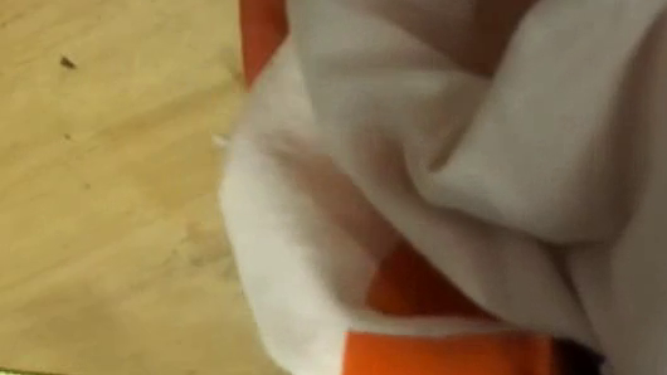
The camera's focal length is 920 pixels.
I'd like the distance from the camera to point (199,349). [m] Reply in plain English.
Point (199,349) appears at a camera distance of 0.379 m.
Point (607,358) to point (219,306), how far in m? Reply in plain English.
The real-world distance between point (607,358) and point (219,306) is approximately 0.243 m.
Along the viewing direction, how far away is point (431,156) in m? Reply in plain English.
From the lens, point (431,156) is about 0.147 m away.
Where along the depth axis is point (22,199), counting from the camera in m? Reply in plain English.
The distance between the camera and point (22,199) comes out to 0.340 m.
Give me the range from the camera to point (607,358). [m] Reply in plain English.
From the lens, point (607,358) is about 0.135 m away.
